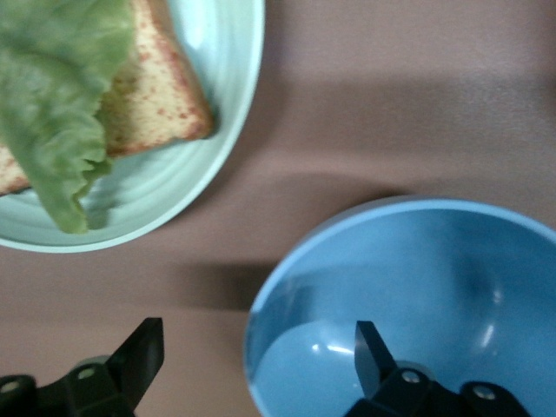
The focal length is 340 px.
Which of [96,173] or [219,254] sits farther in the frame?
[219,254]

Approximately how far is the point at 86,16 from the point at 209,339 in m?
0.169

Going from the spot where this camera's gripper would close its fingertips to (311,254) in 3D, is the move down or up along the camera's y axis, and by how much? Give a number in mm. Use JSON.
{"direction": "up", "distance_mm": 43}

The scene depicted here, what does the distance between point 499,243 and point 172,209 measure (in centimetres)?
13.6

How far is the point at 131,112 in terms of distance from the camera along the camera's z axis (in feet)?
0.439

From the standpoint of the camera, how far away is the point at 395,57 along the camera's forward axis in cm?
14.4

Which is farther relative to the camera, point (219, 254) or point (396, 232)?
point (219, 254)

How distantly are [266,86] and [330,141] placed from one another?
0.127 ft

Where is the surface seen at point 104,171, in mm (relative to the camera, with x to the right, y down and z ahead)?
(-75, -17, 143)

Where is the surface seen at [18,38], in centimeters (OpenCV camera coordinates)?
(-9.3, -6.1, 11.9)

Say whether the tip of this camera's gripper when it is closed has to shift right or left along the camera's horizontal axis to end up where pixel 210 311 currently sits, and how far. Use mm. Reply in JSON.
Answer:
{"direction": "left", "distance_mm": 30}

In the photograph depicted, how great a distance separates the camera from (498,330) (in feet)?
0.513

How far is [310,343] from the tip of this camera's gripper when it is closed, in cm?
2.7

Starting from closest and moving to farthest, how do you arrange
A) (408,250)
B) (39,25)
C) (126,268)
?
(39,25), (408,250), (126,268)

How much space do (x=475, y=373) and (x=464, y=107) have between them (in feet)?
0.411

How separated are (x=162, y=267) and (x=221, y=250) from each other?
0.036 metres

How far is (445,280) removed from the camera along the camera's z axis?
0.164 metres

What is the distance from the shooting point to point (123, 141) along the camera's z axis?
0.451 ft

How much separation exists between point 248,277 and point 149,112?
9.8 centimetres

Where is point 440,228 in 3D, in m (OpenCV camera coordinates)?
(0.072, 0.007, 0.151)

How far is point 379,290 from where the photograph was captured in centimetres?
17.2

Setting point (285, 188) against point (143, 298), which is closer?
point (285, 188)

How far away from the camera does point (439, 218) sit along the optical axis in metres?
0.147

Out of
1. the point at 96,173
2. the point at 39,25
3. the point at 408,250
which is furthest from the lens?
the point at 408,250

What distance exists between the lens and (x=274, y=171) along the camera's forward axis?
0.165m

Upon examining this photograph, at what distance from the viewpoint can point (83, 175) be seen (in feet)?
0.444

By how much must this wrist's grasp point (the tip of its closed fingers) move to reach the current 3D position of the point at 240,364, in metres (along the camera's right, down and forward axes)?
(-0.014, 0.031, 0.041)
